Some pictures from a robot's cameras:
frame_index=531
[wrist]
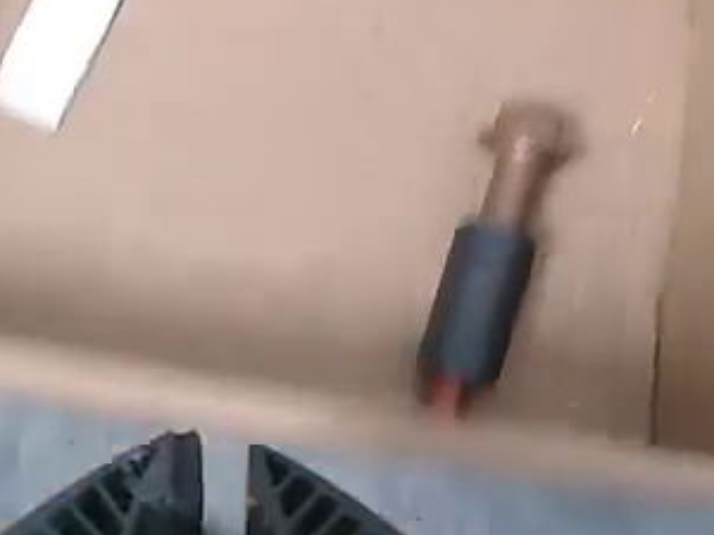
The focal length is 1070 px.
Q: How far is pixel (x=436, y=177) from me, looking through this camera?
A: about 24.8 centimetres
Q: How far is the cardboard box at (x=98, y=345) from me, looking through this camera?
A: about 23.4 centimetres
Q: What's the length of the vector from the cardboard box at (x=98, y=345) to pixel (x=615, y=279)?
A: about 11.6 centimetres
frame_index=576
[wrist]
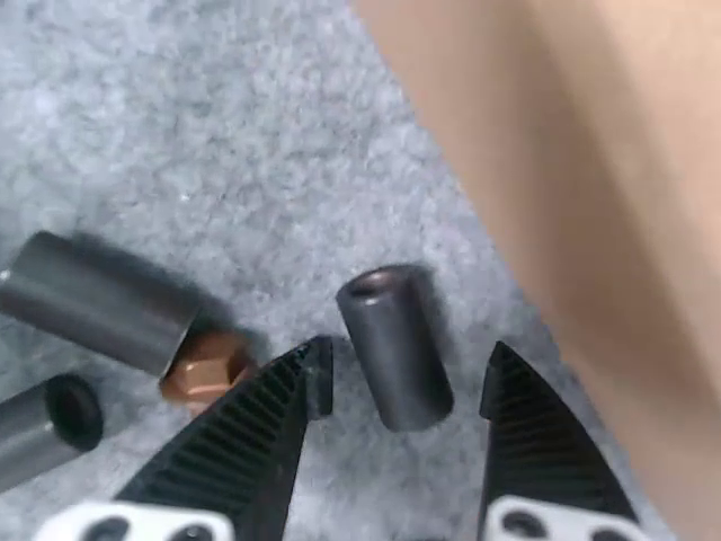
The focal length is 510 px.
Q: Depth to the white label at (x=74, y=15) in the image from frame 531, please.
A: about 24.8 centimetres
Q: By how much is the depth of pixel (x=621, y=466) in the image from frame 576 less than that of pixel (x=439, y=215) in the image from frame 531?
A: 9.9 centimetres
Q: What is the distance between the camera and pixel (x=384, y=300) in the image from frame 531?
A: about 24.0 centimetres
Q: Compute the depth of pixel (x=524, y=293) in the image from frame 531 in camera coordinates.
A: about 24.3 centimetres
